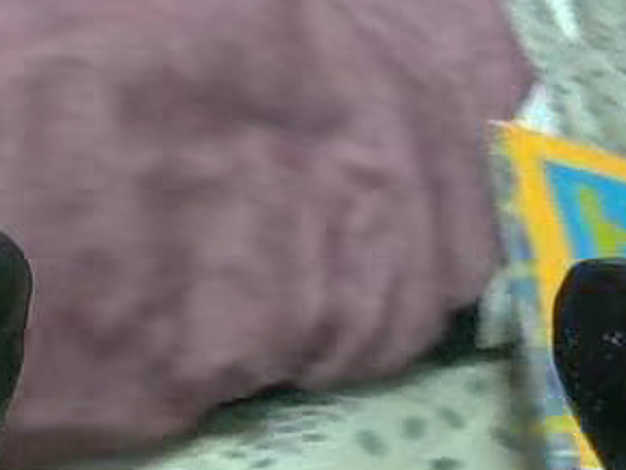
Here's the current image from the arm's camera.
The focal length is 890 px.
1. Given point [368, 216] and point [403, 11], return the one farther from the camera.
point [403, 11]
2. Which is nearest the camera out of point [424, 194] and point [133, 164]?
point [133, 164]
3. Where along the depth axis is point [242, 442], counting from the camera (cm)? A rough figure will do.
23 centimetres
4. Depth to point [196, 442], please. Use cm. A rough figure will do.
23 centimetres
